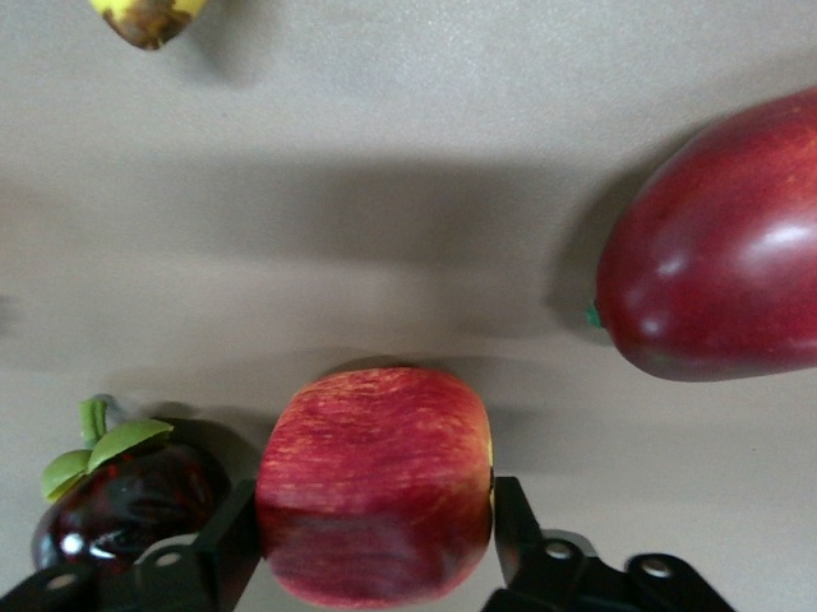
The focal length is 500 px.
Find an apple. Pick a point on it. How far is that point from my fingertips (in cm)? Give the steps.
Where the fingertips would meet: pixel (381, 498), depth: about 16.4 cm
Apple: pixel (373, 491), depth: about 12.8 cm
Forward = object depth - fingertip depth = 12.8 - 16.4 = -3.6 cm
Right of the fingertips: about 0.0 cm
Down from the fingertips: about -1.6 cm
Straight-line distance = sqrt(forward^2 + right^2 + down^2) = sqrt((-3.6)^2 + 0.0^2 + (-1.6)^2) = 3.9 cm
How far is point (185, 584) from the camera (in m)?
0.099
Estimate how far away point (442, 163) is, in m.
0.148
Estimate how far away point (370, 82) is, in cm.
14.0
